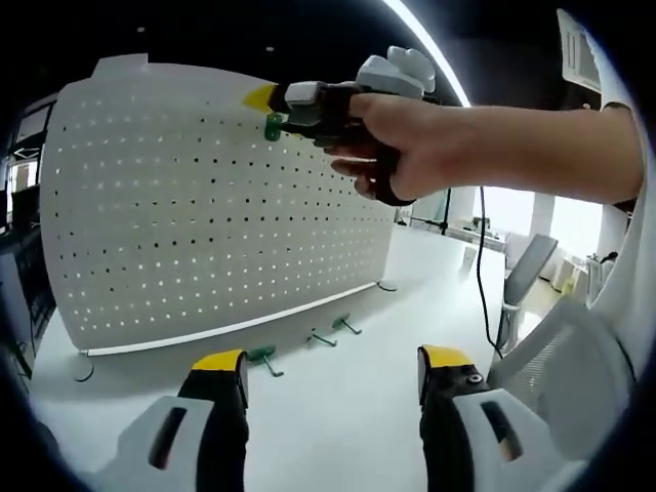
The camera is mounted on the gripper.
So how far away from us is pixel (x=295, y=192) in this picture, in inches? The depth is 13.0 in.
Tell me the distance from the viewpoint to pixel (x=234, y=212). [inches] Its depth is about 10.7 in.
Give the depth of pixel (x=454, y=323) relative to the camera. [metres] Looks like 0.407 m.
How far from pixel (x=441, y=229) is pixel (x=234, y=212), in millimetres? approx 2424 mm
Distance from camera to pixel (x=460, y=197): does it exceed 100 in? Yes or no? Yes
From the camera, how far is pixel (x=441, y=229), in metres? The camera is 2.247 m from pixel (x=441, y=229).
